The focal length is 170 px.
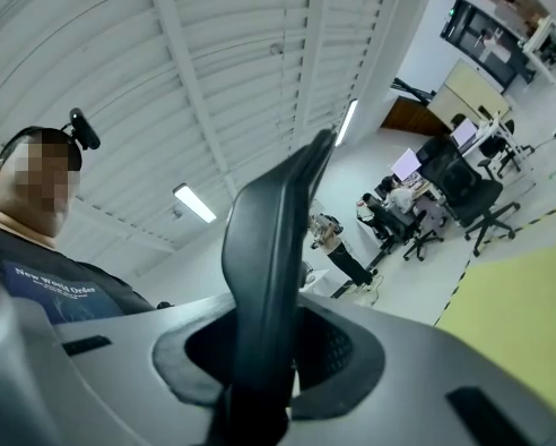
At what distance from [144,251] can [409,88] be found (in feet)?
28.420

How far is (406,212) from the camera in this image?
6.838 ft

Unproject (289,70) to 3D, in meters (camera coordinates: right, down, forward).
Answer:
(0.175, -1.934, 1.732)

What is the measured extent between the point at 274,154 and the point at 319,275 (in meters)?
2.333

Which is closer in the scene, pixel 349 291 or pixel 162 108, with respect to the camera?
pixel 162 108

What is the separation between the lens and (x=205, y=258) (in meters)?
3.482

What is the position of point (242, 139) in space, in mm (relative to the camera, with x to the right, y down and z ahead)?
(-522, -1231, 2339)

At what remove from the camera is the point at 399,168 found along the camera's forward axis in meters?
2.739

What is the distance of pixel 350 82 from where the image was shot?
8.396 ft

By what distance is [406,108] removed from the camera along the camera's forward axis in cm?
412.0

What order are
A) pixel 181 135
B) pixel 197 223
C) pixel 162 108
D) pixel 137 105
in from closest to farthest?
pixel 137 105
pixel 162 108
pixel 181 135
pixel 197 223

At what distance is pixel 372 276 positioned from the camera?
281.9 centimetres

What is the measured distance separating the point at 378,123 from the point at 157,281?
23.935 feet

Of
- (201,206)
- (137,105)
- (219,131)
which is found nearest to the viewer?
(137,105)

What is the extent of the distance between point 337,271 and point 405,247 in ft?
4.499

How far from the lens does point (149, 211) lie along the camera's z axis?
87.43 inches

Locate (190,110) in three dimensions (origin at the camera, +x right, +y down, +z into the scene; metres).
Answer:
(-0.910, -1.171, 1.453)

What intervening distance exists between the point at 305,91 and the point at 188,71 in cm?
169.6

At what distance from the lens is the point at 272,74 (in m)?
1.656

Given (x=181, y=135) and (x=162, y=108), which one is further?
(x=181, y=135)

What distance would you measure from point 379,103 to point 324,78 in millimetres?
2151

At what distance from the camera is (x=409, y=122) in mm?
4603
